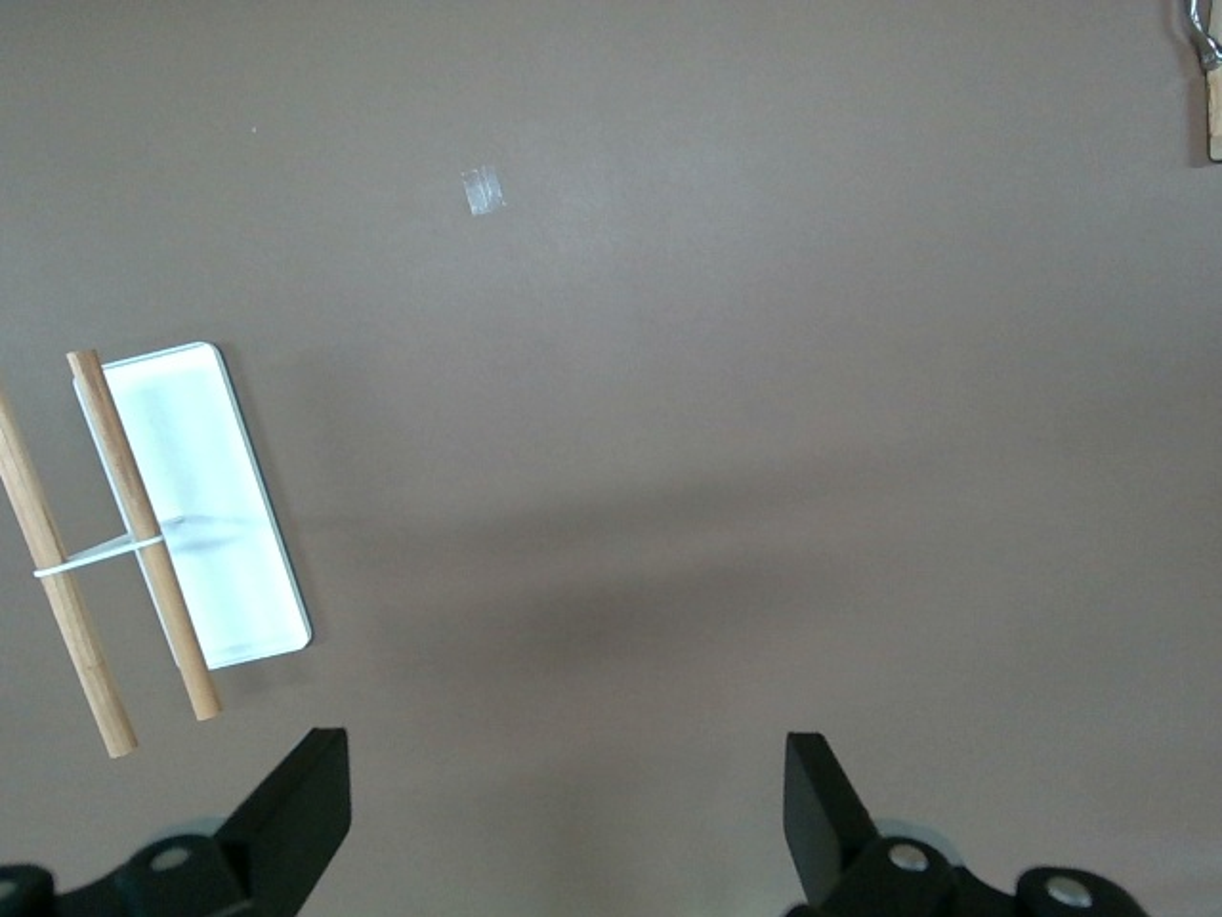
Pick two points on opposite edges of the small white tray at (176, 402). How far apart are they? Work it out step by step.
Real size ≈ 24.0 cm
Opposite edges: (158, 352), (263, 655)
Size in the image = √((263 - 158)² + (655 - 352)²) = 321 px
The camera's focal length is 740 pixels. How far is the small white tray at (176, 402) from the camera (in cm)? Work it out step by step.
Depth = focal length · real size / size in the image = 740 · 24.0 / 321 = 55.3 cm
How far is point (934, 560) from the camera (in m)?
0.57
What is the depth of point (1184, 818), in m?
0.61
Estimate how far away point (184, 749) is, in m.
0.59
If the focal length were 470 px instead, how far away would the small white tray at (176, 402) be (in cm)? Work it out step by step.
Depth = focal length · real size / size in the image = 470 · 24.0 / 321 = 35.1 cm
